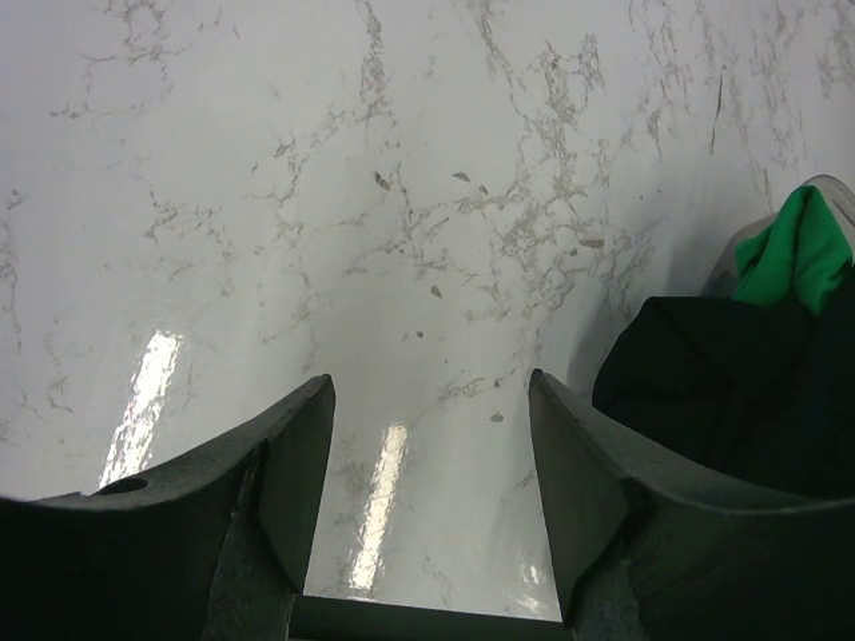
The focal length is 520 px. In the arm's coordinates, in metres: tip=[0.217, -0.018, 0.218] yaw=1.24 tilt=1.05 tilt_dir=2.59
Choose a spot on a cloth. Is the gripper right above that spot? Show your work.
Cloth: at (791, 263)
Going straight down, the gripper lands at: (317, 389)
Error right in the picture ~ 0.290 m
Error up in the picture ~ 0.082 m
Picture right, in the arm's axes = (cos(yaw), sin(yaw)) = (cos(1.24), sin(1.24)) = (0.325, 0.946)
Picture up, in the arm's axes = (-sin(yaw), cos(yaw)) = (-0.946, 0.325)
Move = error right * picture right + error up * picture up = 0.290 * (0.325, 0.946) + 0.082 * (-0.946, 0.325) = (0.017, 0.301) m
Goal = tip + move = (0.217, -0.018) + (0.017, 0.301) = (0.234, 0.283) m
Distance to move = sqrt(0.017**2 + 0.301**2) = 0.301 m
Lined up (within 0.02 m)? 0.301 >= 0.02, so no
